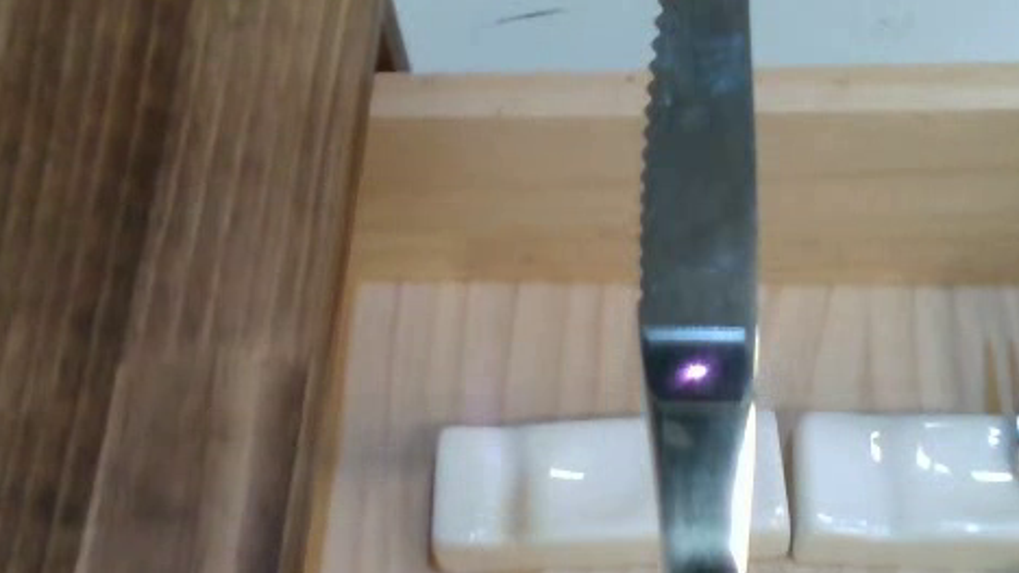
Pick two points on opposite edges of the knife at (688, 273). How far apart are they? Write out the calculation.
Physical size ≈ 1.3 cm
Opposite edges: (643, 273), (756, 273)
Size in the image = 756 - 643 = 113 px
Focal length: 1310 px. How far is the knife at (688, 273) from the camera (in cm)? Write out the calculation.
Distance from the camera = focal length * physical size / size in the image = 1310 * 1.3 / 113 = 15.1 cm
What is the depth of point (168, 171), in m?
0.35
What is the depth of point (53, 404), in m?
0.32
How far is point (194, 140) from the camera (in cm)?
34.9
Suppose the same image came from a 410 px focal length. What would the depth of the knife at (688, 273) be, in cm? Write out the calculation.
Distance from the camera = focal length * physical size / size in the image = 410 * 1.3 / 113 = 4.7 cm
